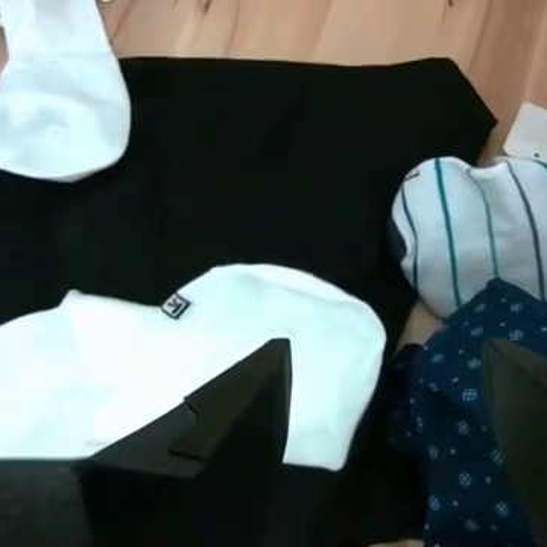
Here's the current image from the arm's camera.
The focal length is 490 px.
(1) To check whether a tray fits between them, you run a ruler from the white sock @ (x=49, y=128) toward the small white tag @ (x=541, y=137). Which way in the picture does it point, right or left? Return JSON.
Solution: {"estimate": "right"}
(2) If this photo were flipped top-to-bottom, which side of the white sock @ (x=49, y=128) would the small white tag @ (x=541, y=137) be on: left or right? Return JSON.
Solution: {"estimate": "right"}
